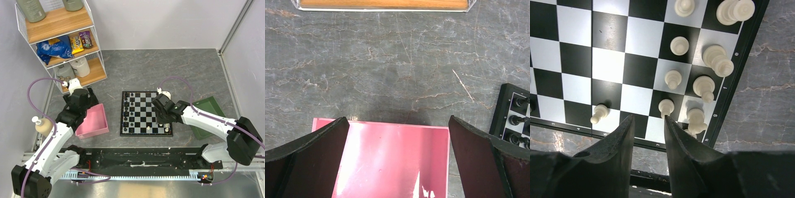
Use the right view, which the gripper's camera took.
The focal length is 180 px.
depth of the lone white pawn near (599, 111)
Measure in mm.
approximately 183 millimeters
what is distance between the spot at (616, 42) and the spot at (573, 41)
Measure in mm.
approximately 41 millimeters
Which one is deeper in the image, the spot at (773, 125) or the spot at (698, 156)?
the spot at (773, 125)
